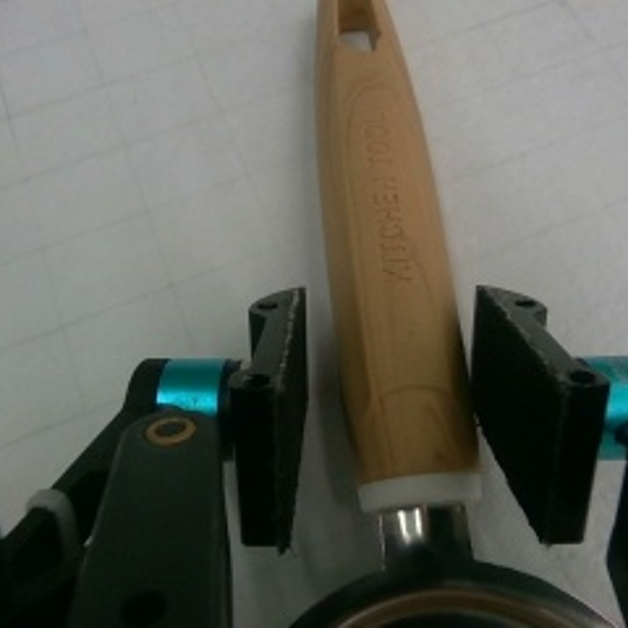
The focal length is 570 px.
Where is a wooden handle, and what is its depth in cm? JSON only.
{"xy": [404, 367], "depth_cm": 9.2}
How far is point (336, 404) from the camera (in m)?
0.110
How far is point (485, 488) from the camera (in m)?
0.100
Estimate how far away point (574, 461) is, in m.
0.069
